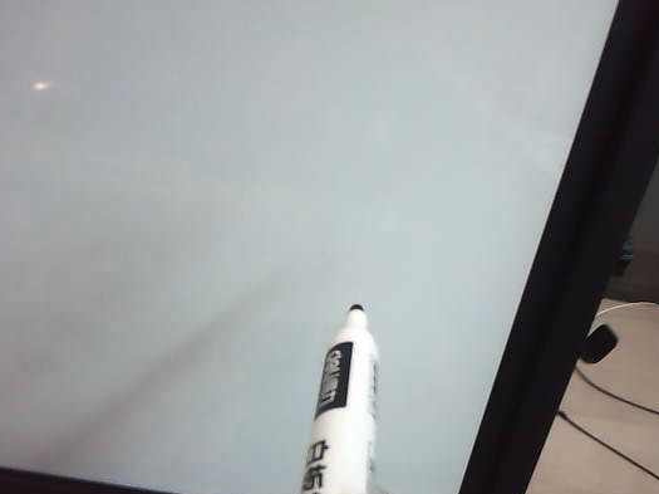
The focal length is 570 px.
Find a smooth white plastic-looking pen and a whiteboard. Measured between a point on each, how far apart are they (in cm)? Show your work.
Smooth white plastic-looking pen: pixel (339, 464), depth ≈ 11.2 cm
Whiteboard: pixel (208, 175), depth ≈ 28.1 cm
Offset in the image plane ≈ 12.0 cm
Depth offset = 28.1 - 11.2 = 16.9 cm
Total distance = √(offset in the image plane² + depth offset²) = √(12.0² + 16.9²) = 20.7 cm
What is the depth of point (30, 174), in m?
0.282
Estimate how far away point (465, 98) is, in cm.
26.5
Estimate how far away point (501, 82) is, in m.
0.261
